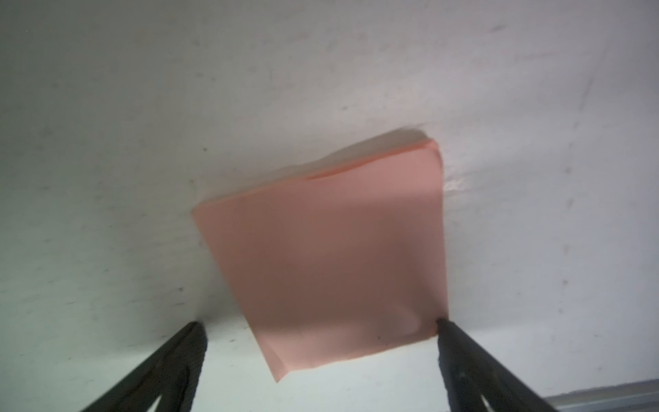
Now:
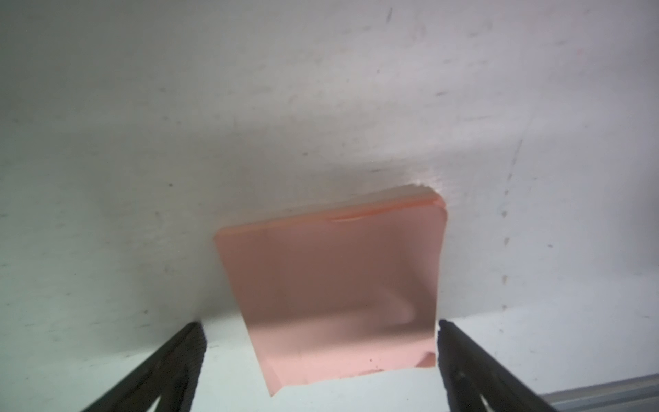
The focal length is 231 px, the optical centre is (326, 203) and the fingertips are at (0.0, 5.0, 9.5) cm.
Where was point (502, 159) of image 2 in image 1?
[567, 104]
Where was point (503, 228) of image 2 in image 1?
[564, 189]
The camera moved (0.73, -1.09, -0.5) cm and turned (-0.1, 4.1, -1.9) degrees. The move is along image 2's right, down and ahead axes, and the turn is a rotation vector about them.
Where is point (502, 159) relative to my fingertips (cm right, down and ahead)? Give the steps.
Same point in image 1: (567, 104)
Lens distortion: small
Corrected for the turn = (567, 104) rotated by (0.1, -4.1, 1.9) degrees = (538, 117)
Parallax in y = 117 - 159 = -42 px
Pixels from centre = 117 - 203 = -86 px
Depth = (focal length · move down - pixels from centre · move ahead) / parallax = (231 · (-1.09) - (-86) · (-0.5)) / (-42) = (-251.79 - 43) / (-42) = -294.79 / (-42) = 7.0 cm
Right of the camera = (x - centre x) · depth / focal length = (502 - 326) · 7.0 / 231 = 5.3 cm
Down from the camera = (y - centre y) · depth / focal length = (159 - 203) · 7.0 / 231 = -1.3 cm
From the fingertips = (right, down, depth) - fingertips = (5.3, -1.3, 7.0) - (0.0, 5.0, 9.5) = (5.3, -6.3, -2.5) cm
Between the fingers? no
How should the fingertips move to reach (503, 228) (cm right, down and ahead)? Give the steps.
Same point in image 1: (564, 189)
Lens distortion: small
Corrected for the turn = (564, 189) rotated by (0.1, -4.1, 1.9) degrees = (533, 197)
Parallax in y = 197 - 228 = -31 px
Pixels from centre = 197 - 203 = -6 px
Depth = (focal length · move down - pixels from centre · move ahead) / parallax = (231 · (-1.09) - (-6) · (-0.5)) / (-31) = (-251.79 - 3) / (-31) = -254.79 / (-31) = 8.2 cm
Right of the camera = (x - centre x) · depth / focal length = (503 - 326) · 8.2 / 231 = 6.3 cm
Down from the camera = (y - centre y) · depth / focal length = (228 - 203) · 8.2 / 231 = 0.9 cm
From the fingertips = (right, down, depth) - fingertips = (6.3, 0.9, 8.2) - (0.0, 5.0, 9.5) = (6.3, -4.1, -1.3) cm
Between the fingers? no
